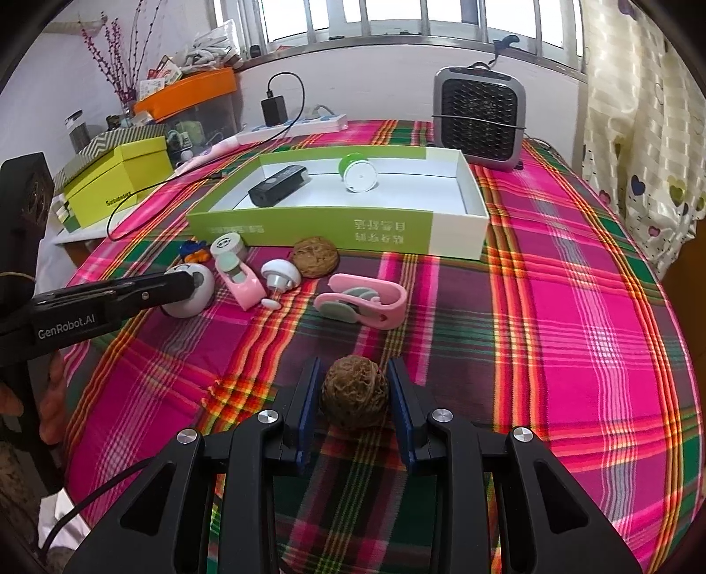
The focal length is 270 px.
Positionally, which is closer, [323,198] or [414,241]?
[414,241]

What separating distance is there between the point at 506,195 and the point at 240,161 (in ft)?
1.36

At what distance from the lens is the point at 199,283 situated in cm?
16.8

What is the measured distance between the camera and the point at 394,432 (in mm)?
109

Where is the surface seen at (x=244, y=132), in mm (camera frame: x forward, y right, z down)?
(498, -241, -368)

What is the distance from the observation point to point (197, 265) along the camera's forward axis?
0.17m

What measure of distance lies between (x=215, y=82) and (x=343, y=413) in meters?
0.74

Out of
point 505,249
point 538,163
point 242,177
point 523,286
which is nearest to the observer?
point 523,286

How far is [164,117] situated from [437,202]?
2.259ft

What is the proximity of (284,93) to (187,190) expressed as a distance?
42.7 cm

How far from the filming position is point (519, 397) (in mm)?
110

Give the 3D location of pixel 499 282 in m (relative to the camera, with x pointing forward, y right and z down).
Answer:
(0.162, 0.099, -0.009)

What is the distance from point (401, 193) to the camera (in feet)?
0.82

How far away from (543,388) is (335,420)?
107 millimetres

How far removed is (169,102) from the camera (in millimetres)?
413

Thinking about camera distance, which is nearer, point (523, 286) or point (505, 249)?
point (523, 286)

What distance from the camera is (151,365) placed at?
0.468ft

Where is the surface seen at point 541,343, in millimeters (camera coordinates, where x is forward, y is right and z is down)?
(127, 110, 27)

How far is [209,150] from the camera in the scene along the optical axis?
1.453 feet

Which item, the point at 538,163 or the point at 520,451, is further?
the point at 538,163

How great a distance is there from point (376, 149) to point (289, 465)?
0.29 m

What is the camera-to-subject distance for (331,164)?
287mm

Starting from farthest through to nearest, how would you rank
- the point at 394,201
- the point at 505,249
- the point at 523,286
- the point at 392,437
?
1. the point at 394,201
2. the point at 505,249
3. the point at 523,286
4. the point at 392,437
